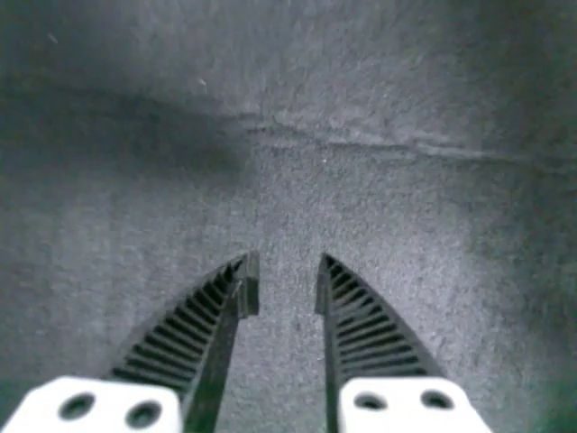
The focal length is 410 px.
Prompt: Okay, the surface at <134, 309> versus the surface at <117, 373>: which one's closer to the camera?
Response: the surface at <117, 373>

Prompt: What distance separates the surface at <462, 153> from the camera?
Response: 6.2 inches

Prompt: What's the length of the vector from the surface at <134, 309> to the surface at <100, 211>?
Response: 1.7 inches

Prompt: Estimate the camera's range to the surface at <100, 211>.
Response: 6.3 inches

